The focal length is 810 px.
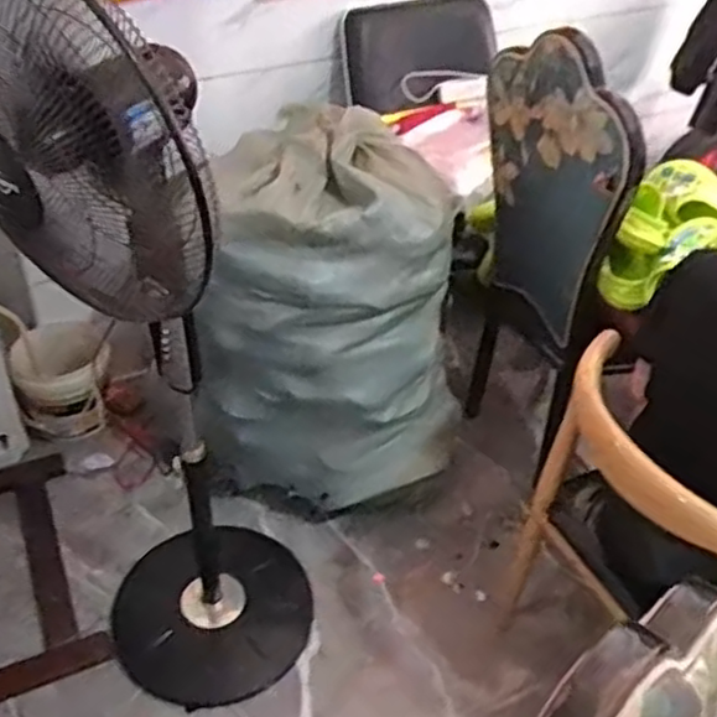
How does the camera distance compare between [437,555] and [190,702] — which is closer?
[190,702]

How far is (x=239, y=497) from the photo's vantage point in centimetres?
201.3

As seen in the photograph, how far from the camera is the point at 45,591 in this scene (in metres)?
1.88

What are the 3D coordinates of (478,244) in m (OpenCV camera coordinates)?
(0.337, -0.321, 2.292)

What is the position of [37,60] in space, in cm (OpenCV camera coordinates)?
(-32.9, -30.6, 80.8)

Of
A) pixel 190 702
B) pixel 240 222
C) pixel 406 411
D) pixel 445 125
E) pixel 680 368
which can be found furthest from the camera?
pixel 445 125

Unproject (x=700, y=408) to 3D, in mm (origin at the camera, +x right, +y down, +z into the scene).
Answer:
(524, 76, 1274)

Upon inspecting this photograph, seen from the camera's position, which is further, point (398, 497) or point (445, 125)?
point (445, 125)

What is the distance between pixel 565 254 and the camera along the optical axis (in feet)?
5.82

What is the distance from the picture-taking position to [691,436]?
4.212 ft

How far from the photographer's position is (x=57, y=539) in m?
1.99

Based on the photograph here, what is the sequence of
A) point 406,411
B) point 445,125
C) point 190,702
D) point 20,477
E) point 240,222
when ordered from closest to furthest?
point 240,222 → point 190,702 → point 406,411 → point 20,477 → point 445,125

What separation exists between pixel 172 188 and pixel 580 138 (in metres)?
0.87

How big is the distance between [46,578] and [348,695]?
0.77m

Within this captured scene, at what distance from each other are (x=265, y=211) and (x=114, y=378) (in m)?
0.88

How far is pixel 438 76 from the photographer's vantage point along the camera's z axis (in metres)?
2.55

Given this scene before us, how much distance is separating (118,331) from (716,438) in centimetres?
152.0

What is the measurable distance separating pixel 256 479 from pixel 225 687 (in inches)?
18.85

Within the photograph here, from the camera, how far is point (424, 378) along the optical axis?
192.7cm

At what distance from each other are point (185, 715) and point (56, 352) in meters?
1.00

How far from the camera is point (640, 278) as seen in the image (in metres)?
1.73

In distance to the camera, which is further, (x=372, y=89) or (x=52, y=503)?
(x=372, y=89)

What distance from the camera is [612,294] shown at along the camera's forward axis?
1737mm
